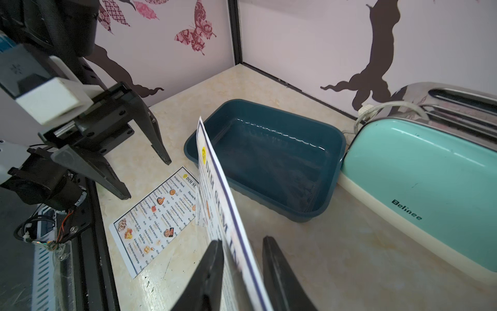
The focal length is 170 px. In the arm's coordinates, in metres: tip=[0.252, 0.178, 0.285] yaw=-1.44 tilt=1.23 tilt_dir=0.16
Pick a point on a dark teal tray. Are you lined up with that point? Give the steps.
Dark teal tray: pixel (280, 151)
Going straight down, the gripper lands at: (243, 249)
Gap right in the image ≈ 0.085 m
Gap up in the image ≈ 0.313 m
Image right, in the arm's axes = (cos(yaw), sin(yaw)) = (cos(-1.44), sin(-1.44)) = (0.130, -0.991)
Image up, in the arm's axes = (-sin(yaw), cos(yaw)) = (0.991, 0.130)
Move = gap right × image right + gap up × image up = 0.085 × (0.130, -0.991) + 0.313 × (0.991, 0.130) = (0.321, -0.044) m
New position = tip + move = (0.252, 0.178) + (0.321, -0.044) = (0.573, 0.134) m
Distance to move = √(0.321² + (-0.044)²) = 0.324 m
Lined up (within 0.02 m)? 0.324 ≥ 0.02, so no
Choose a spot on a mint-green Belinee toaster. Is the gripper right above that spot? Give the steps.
Mint-green Belinee toaster: pixel (420, 167)
Going straight down, the gripper lands at: (243, 249)
Gap right in the image ≈ 0.261 m
Gap up in the image ≈ 0.138 m
Image right, in the arm's axes = (cos(yaw), sin(yaw)) = (cos(-1.44), sin(-1.44)) = (0.130, -0.991)
Image up, in the arm's axes = (-sin(yaw), cos(yaw)) = (0.991, 0.130)
Move = gap right × image right + gap up × image up = 0.261 × (0.130, -0.991) + 0.138 × (0.991, 0.130) = (0.171, -0.241) m
New position = tip + move = (0.252, 0.178) + (0.171, -0.241) = (0.423, -0.063) m
Distance to move = √(0.171² + (-0.241)²) = 0.296 m
Lined up (within 0.02 m)? 0.296 ≥ 0.02, so no
